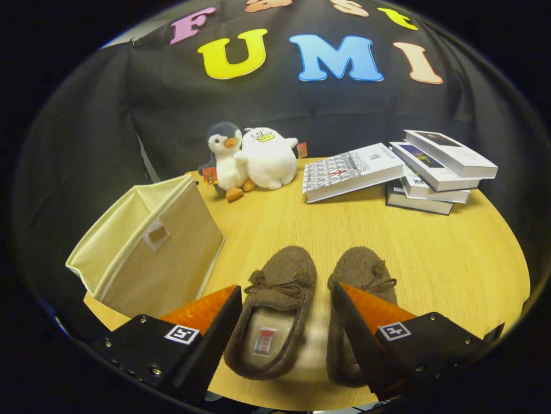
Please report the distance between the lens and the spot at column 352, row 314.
3.5 inches
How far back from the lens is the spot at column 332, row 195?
16.5 inches
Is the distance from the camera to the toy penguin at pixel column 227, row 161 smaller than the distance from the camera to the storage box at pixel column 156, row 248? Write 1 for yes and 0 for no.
0
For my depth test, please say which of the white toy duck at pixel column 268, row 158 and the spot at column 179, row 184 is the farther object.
the white toy duck at pixel column 268, row 158
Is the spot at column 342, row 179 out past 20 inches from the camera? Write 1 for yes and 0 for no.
0
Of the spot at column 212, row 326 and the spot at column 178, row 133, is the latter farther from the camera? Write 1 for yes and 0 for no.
1
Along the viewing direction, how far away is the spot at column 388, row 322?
2.8 inches
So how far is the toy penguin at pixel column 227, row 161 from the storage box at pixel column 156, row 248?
13.5 inches
